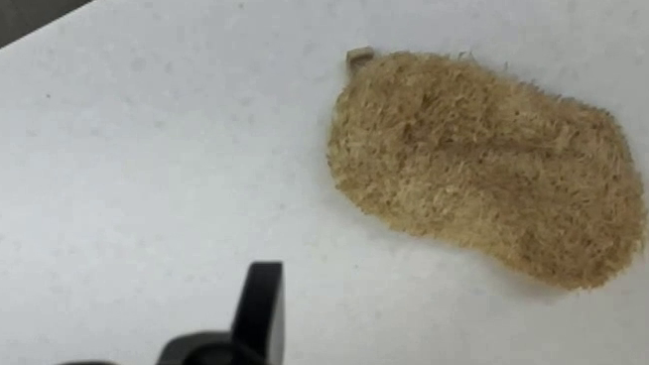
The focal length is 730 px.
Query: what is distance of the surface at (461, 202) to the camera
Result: 11.4 inches
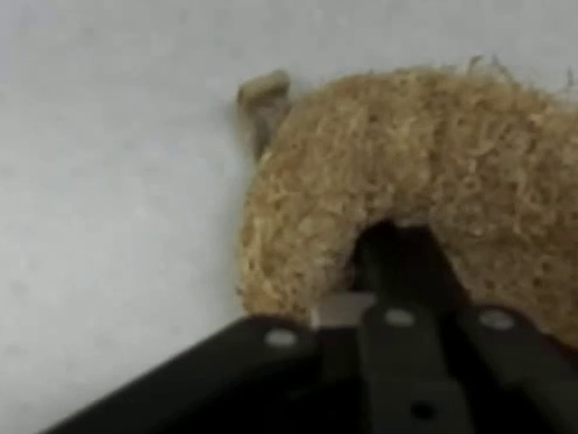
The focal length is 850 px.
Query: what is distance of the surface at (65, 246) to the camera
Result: 6.9 inches
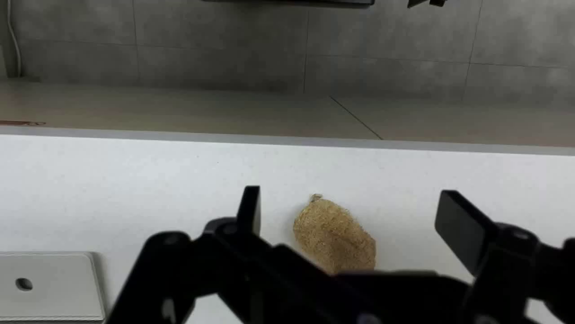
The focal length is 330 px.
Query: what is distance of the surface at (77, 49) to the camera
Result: 47.0 inches
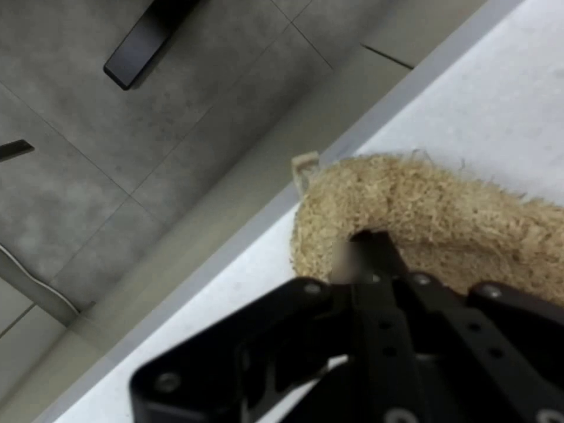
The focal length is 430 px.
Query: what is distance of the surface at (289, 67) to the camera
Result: 40.1 inches
